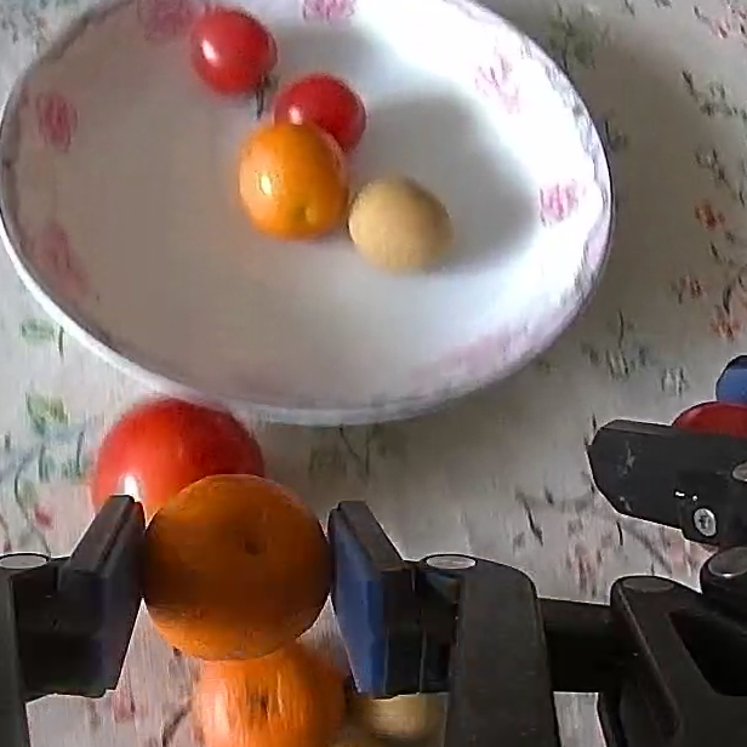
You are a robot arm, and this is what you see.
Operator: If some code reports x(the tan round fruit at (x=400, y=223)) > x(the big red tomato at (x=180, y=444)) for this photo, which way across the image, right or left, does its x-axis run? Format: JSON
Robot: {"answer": "right"}
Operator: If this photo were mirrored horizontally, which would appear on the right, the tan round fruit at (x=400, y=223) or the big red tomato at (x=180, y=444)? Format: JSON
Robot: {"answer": "the big red tomato"}
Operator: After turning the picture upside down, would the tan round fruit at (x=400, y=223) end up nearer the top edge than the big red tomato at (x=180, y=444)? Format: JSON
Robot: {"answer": "no"}
